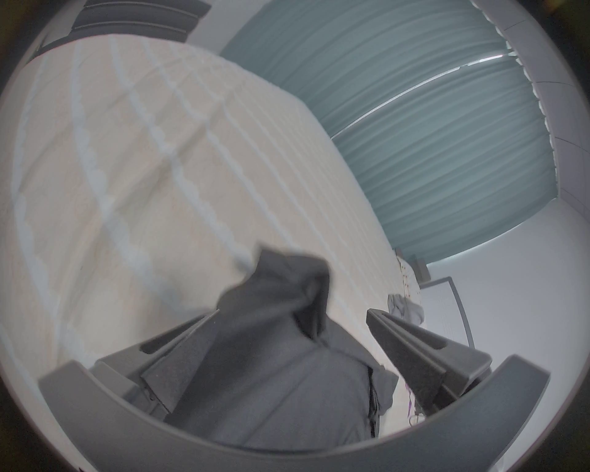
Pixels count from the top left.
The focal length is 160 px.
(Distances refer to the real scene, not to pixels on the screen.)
The direct distance between the spot at pixel (303,115) and the spot at pixel (359,245) works out to 27 inches.
With the spot at pixel (170,124) set to zero depth, the spot at pixel (351,335) sits at 5 inches.
Of the spot at pixel (234,370) and the spot at pixel (372,98), the one farther from the camera is the spot at pixel (372,98).
The distance between the lens and the spot at pixel (359,245) is 19 inches.
